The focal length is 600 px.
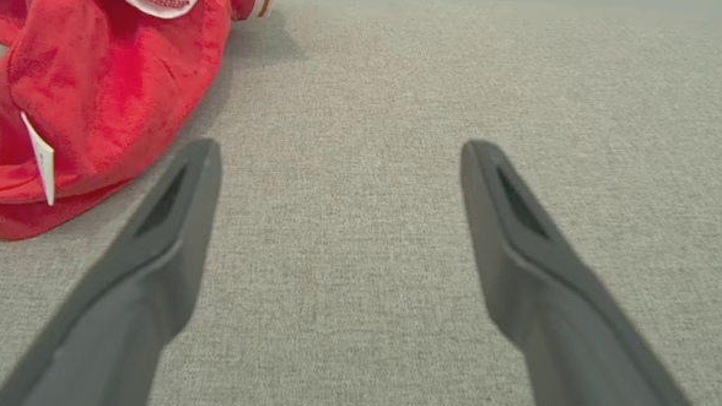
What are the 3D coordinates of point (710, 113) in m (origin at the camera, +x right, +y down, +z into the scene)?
(0.195, -0.051, 0.342)

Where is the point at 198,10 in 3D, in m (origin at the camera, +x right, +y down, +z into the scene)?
(-0.080, -0.095, 0.281)

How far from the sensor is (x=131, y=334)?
2.81 inches

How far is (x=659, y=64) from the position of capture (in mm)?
389

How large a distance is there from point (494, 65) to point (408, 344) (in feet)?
0.682

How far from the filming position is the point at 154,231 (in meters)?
0.083

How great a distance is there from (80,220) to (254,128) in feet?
0.309

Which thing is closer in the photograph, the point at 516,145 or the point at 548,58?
the point at 516,145

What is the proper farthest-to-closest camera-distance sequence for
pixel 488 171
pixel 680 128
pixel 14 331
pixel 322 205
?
pixel 680 128 > pixel 322 205 > pixel 14 331 > pixel 488 171

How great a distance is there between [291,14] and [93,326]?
380 mm

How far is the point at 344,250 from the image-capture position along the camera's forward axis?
0.818ft

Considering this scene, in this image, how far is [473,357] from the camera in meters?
0.225

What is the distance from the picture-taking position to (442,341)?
0.227 meters

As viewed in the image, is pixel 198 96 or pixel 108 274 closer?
pixel 108 274

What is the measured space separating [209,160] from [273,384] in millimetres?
132

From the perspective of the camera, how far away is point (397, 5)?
446 mm

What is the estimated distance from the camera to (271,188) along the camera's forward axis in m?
0.271

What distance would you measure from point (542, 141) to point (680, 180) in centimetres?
6.6

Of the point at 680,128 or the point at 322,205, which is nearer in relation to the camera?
the point at 322,205

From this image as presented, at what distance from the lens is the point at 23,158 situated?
0.786 feet

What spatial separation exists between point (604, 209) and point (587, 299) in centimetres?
21.6

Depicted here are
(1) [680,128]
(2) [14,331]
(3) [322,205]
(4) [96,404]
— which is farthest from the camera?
(1) [680,128]

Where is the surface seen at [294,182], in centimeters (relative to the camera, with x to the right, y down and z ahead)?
(-3.1, -1.0, 27.4)
